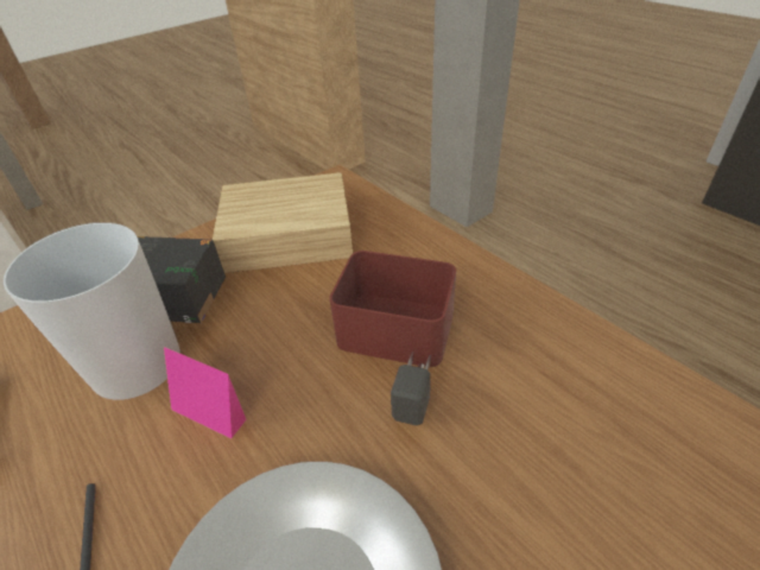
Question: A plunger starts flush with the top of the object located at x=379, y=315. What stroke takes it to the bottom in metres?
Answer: 0.05m

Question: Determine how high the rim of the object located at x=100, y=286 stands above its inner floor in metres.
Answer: 0.10m

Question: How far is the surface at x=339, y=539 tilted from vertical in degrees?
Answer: 89°

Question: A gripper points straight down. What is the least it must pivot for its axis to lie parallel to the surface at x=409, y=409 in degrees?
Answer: 0°

